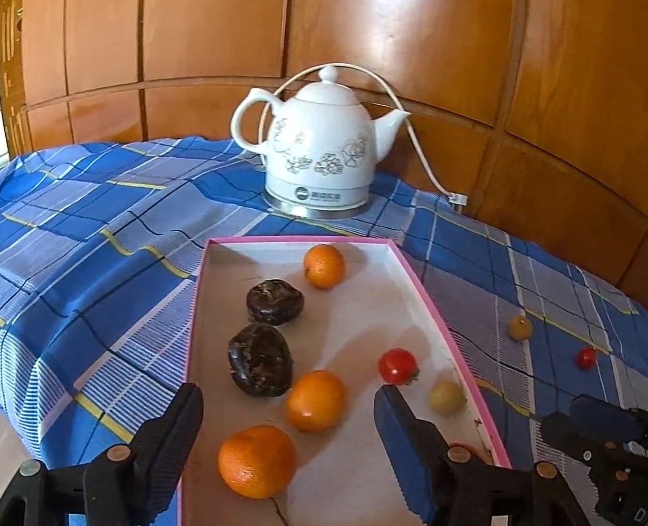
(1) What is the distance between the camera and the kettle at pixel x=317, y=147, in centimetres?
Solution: Approximately 36.9cm.
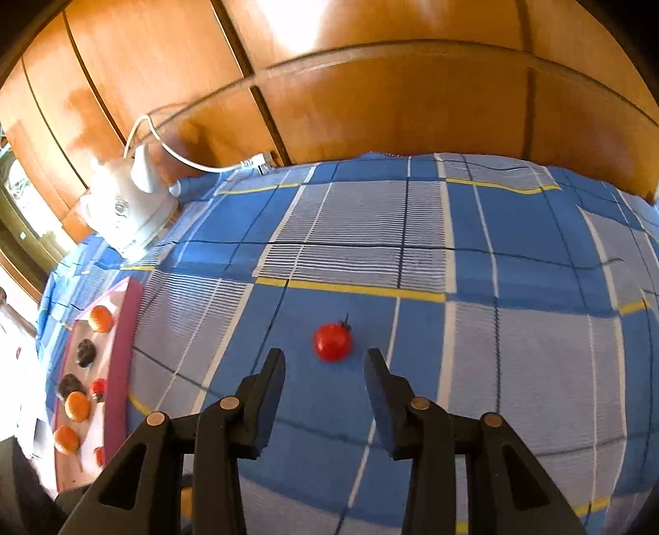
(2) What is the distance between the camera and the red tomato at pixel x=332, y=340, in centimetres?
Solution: Approximately 15.7cm.
